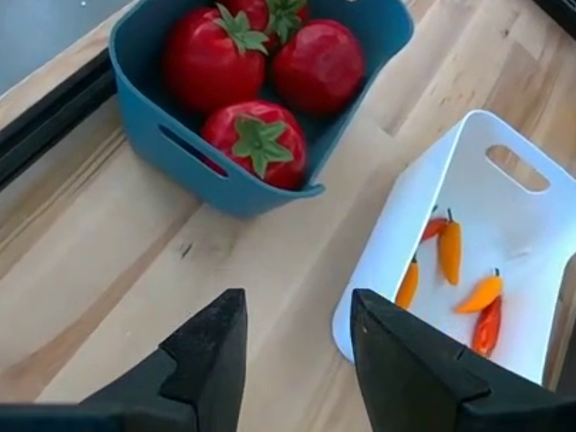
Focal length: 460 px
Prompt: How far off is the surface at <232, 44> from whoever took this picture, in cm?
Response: 28.6 centimetres

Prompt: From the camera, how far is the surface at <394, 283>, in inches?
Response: 10.3 inches

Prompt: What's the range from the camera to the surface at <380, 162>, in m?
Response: 0.394 metres

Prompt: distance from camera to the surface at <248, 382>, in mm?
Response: 286 millimetres

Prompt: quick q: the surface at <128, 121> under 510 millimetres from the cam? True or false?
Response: true

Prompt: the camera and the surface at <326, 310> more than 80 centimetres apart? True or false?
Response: false

